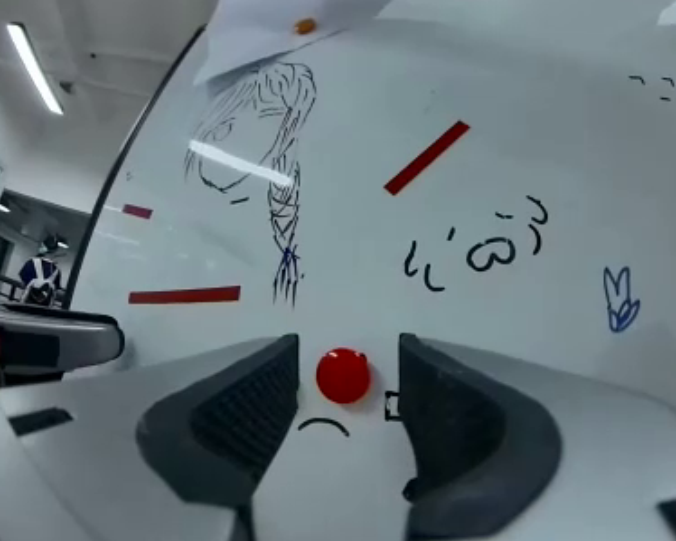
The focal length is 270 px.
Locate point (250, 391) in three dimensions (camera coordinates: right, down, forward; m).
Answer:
(-0.025, 0.036, 0.079)

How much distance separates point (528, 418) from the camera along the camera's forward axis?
0.174 feet

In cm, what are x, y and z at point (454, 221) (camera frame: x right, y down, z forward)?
(7.2, -2.8, 15.7)

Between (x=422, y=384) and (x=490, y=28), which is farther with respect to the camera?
(x=490, y=28)

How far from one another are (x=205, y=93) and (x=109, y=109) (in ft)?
14.390

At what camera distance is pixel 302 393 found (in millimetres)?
162

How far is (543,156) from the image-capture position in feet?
0.479

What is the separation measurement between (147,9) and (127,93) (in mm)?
1316

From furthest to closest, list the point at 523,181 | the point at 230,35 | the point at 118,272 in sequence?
the point at 230,35 > the point at 118,272 > the point at 523,181

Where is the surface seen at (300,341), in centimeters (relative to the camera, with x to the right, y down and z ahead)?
(-2.2, 4.3, 17.0)

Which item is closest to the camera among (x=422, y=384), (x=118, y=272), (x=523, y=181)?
(x=422, y=384)

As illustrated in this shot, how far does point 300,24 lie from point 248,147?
0.207m

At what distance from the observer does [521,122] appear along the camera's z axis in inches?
6.12

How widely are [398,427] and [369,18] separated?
0.392 m

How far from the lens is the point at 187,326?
0.199 m

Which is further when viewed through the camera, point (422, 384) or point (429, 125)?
point (429, 125)

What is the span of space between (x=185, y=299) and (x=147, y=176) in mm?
177

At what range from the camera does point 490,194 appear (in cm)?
15.3

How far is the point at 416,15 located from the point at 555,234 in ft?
0.936

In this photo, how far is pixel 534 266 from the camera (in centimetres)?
13.7

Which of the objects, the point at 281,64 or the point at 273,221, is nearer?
the point at 273,221

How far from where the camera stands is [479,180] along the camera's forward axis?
6.21 inches

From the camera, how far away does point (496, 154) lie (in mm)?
157
